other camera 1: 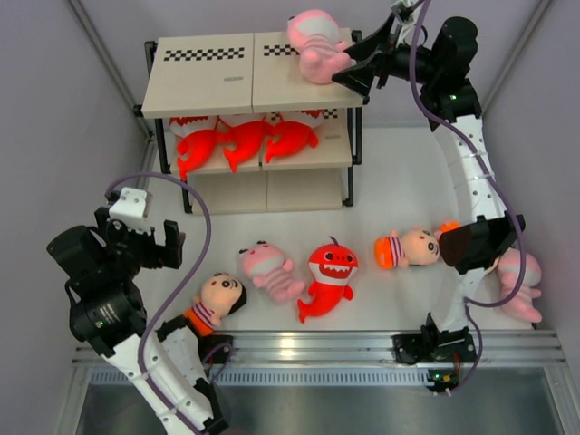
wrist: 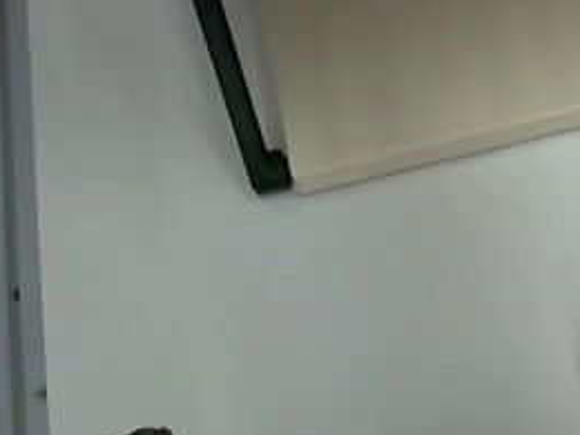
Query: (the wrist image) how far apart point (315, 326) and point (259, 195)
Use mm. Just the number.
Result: 95
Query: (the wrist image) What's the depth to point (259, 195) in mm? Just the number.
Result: 560
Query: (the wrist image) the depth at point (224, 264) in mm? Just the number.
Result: 548
